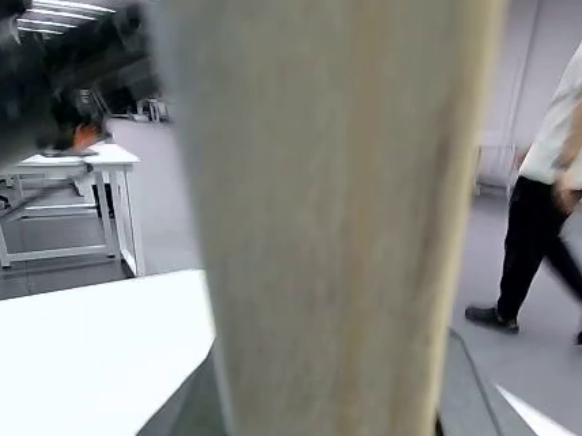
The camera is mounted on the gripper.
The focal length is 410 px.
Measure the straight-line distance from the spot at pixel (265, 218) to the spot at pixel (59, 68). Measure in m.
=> approximately 0.234 meters
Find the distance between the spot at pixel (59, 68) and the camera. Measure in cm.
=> approximately 23.7 centimeters
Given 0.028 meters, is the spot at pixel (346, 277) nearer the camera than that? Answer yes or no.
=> no
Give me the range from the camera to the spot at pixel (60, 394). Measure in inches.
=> approximately 18.4 inches
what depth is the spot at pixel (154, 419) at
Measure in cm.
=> approximately 6.3 centimeters
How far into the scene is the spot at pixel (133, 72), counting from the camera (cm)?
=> approximately 24.2 centimeters
